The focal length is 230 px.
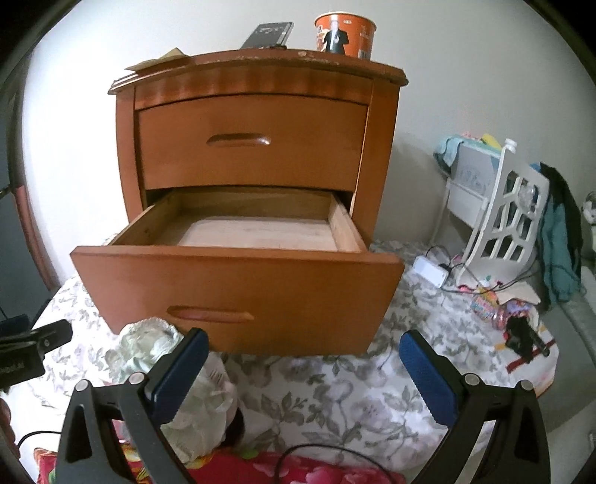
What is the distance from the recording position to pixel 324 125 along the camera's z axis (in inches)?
11.76

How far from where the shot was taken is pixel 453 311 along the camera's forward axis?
0.517m

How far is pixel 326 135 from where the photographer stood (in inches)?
12.14

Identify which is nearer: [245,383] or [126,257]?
[126,257]

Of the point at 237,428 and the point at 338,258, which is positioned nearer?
the point at 338,258

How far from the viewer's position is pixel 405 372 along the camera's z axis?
37.5 centimetres

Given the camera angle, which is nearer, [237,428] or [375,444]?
[237,428]

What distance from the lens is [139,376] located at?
0.062 m

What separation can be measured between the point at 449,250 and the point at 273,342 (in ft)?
3.125

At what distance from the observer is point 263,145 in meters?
0.312

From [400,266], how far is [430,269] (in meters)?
0.504

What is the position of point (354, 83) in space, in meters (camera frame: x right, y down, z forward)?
(0.078, -0.265, 0.255)

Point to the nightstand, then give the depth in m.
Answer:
(257, 149), 0.315 m

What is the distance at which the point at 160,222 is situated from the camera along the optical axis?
0.385m

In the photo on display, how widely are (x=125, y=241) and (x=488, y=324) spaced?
33.53 inches

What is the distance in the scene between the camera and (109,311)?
22.1 centimetres

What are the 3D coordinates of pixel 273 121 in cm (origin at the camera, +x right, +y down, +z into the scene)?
(-4.2, -20.9, 29.1)

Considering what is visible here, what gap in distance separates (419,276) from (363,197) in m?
0.405
